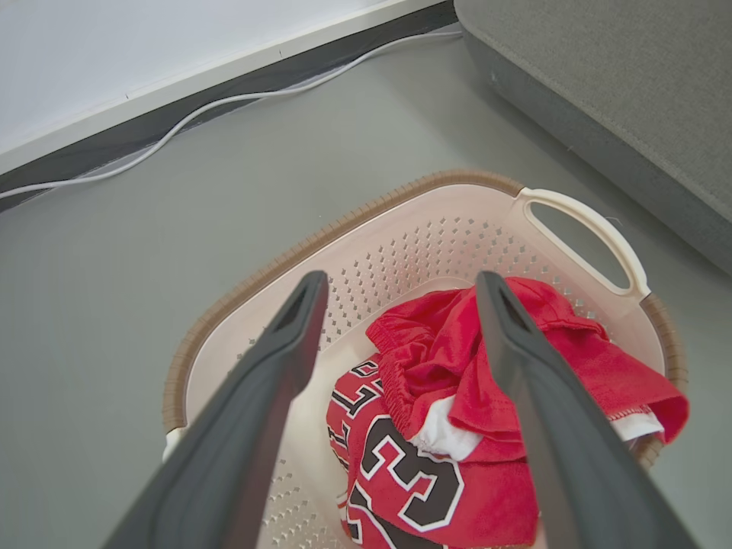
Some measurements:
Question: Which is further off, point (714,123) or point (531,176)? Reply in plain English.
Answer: Point (531,176) is farther.

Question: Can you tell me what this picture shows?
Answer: A gripper's two dark fingers reach over a pale plastic laundry basket holding red clothes, on a grey floor near a wall and a piece of grey upholstered furniture.

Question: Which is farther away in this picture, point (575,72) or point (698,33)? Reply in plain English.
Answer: Point (575,72) sits farther back.

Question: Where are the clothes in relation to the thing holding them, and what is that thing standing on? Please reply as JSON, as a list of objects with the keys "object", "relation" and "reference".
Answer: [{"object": "red clothes", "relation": "in", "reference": "laundry basket"}, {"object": "laundry basket", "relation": "on", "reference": "grey floor"}]

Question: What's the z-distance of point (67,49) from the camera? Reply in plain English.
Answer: It's about 35.7cm away.

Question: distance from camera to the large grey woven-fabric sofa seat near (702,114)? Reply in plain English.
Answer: I'd estimate 25.4cm.

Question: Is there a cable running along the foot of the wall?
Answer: Yes, a white cable runs along there.

